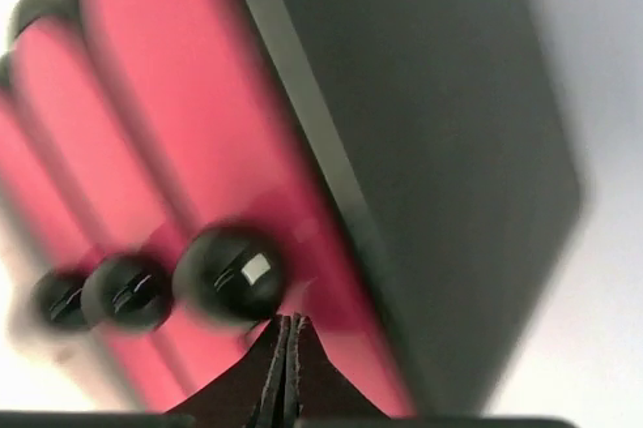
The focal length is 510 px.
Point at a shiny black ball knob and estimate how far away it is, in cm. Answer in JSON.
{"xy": [229, 275], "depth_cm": 13.2}
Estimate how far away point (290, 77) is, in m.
0.12
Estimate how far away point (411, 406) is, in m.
0.15
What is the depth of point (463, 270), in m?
0.17
